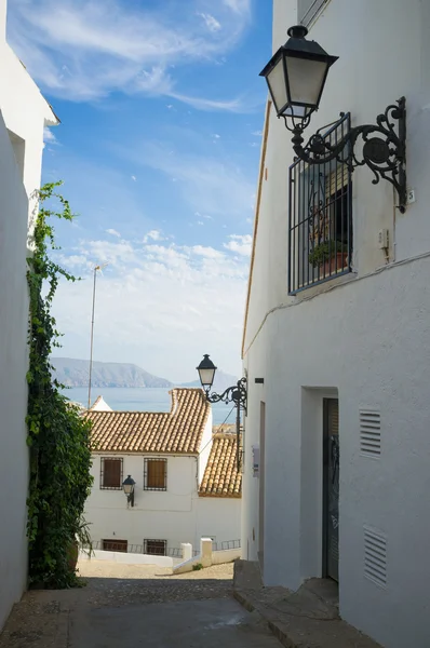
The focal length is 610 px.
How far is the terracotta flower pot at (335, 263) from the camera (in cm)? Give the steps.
Endpoints: (324, 274), (347, 254)
True span: about 29.4 cm
Span in pixels = sqrt((347 - 324)^2 + (274 - 254)^2) = 30 px
Distance = focal length * true span / span in pixels = 610 * 29.4 / 30 = 597.8 cm
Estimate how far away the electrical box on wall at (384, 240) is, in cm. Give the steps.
Endpoints: (383, 228), (383, 249)
True span: about 15.9 cm
Span in pixels = 249 - 228 = 21 px
Distance = focal length * true span / span in pixels = 610 * 15.9 / 21 = 461.9 cm
